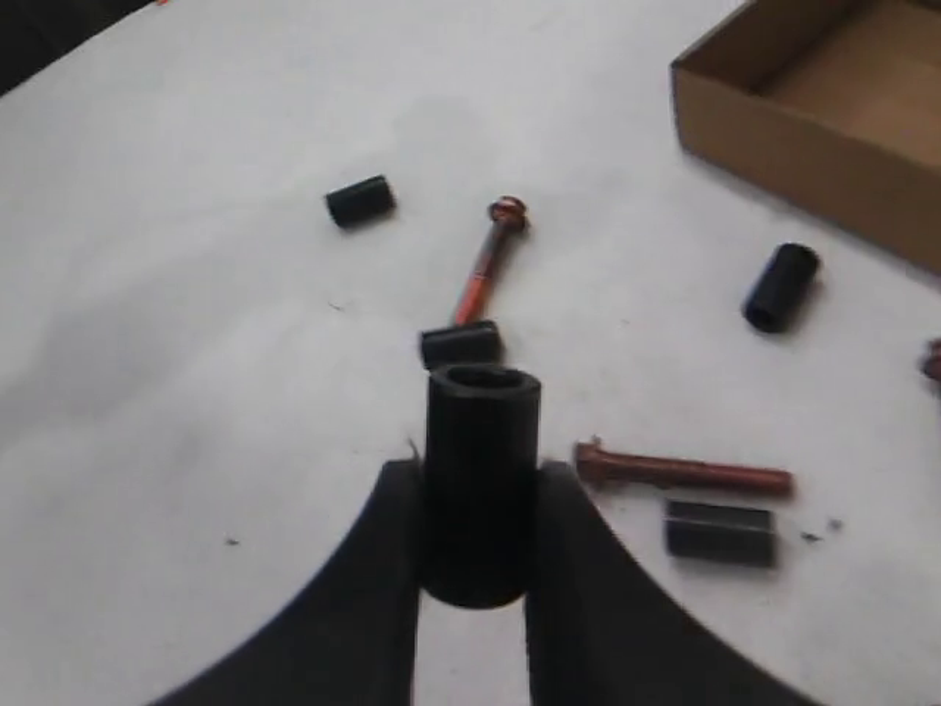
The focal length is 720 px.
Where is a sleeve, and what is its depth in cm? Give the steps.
Position in the image: (482, 441)
Edges: (474, 608), (485, 364)
Size in the image = sqrt((485 - 474)^2 + (608 - 364)^2) = 244 px
True size: about 3.6 cm
Depth = focal length * true size / size in the image = 720 * 3.6 / 244 = 10.6 cm
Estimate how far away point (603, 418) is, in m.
0.278
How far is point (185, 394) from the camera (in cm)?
33.9
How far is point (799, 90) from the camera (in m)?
0.347
